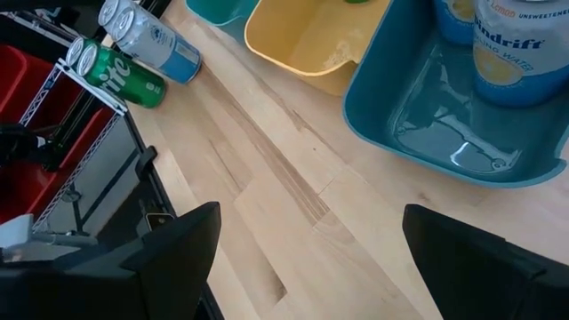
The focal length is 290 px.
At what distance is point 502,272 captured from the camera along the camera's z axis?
0.209 feet

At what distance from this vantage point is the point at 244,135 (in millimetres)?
391

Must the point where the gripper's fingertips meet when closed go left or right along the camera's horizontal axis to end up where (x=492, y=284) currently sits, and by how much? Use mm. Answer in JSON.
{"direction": "right", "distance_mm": 38}

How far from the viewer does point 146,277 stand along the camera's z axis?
60 mm

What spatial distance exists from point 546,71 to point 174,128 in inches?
18.11

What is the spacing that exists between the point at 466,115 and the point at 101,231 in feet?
7.60

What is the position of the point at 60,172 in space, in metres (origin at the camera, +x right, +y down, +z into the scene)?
(-1.283, 0.055, 1.630)

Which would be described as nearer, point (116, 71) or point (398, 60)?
point (398, 60)

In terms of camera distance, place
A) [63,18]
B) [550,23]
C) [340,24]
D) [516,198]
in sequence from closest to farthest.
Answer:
[550,23] → [516,198] → [340,24] → [63,18]

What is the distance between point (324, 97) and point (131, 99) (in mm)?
342

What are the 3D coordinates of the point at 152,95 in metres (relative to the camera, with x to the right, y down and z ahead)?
(-0.231, -0.116, 0.498)

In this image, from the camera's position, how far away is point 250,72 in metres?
0.41

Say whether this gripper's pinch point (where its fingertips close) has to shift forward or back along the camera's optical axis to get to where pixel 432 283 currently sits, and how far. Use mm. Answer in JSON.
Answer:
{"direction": "back", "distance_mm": 20}

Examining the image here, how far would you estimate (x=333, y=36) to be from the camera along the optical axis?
0.35 metres

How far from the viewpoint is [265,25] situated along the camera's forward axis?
0.33m

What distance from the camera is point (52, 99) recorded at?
1395 millimetres

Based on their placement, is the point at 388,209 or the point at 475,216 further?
the point at 388,209

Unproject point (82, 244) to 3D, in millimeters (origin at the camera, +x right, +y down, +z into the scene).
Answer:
(-828, 336, 1163)

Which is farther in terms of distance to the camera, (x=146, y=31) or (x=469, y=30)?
(x=146, y=31)

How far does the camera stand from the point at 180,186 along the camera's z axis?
0.44m

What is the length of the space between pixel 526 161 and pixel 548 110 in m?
0.04

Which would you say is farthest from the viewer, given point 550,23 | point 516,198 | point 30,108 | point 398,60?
point 30,108

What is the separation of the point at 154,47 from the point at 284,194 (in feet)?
0.94

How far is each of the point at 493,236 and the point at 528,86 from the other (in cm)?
18.0

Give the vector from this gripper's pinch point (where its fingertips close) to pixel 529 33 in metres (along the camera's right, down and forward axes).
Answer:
(0.121, -0.088, 0.045)

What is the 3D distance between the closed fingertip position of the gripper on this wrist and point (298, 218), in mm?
214

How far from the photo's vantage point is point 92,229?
207.7 cm
